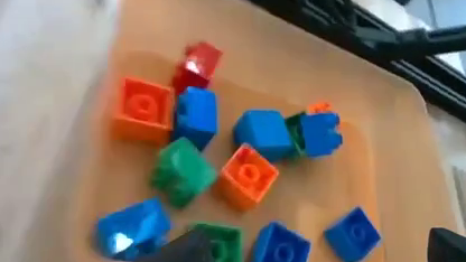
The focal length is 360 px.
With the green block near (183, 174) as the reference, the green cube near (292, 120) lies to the right in the picture.
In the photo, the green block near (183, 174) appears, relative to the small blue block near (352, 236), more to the left.
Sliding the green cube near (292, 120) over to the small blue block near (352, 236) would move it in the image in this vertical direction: down.
